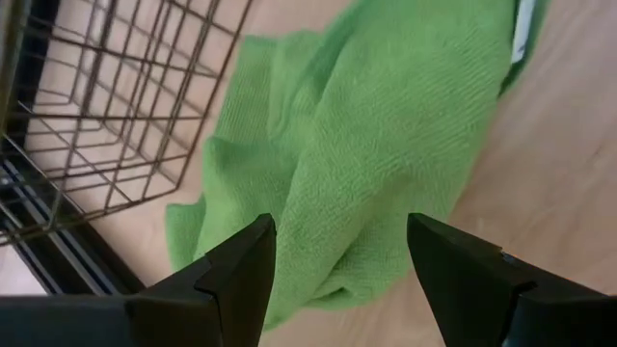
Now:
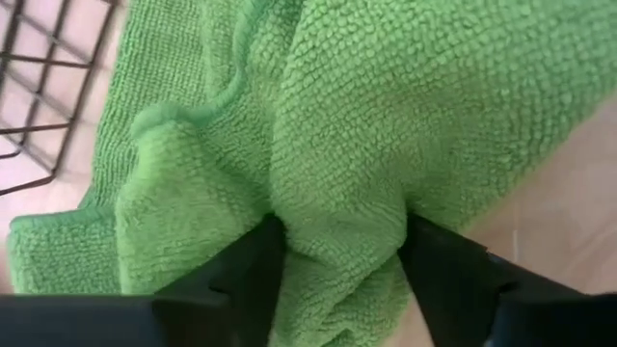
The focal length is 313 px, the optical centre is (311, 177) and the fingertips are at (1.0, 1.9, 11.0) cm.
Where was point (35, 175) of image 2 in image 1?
[167, 187]
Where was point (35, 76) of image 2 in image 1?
[167, 125]
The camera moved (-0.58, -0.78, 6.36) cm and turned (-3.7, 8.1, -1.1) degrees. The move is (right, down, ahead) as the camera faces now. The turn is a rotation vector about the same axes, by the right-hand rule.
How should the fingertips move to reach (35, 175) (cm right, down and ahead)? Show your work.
Same point in image 1: (167, 187)
Lens distortion: small
Corrected for the turn = (167, 187) rotated by (3.7, -8.1, 1.1) degrees = (109, 163)
Disparity in x = 109 - 35 = 74 px
Pixels from centre = 109 - 311 = -202 px
Depth = (focal length * move right - pixels from centre * move ahead) / disparity = (313 * (-0.58) - (-202) * 6.36) / 74 = (-181.54 - (-1284.72)) / 74 = 1103.18 / 74 = 14.9 cm
Right of the camera: about -13.3 cm
Down from the camera: about -0.1 cm
From the fingertips = (right, down, depth) - fingertips = (-13.3, -0.1, 14.9) - (1.0, 1.9, 11.0) = (-14.3, -2.0, 3.9) cm
If I closed now, would that point be between the fingertips? no
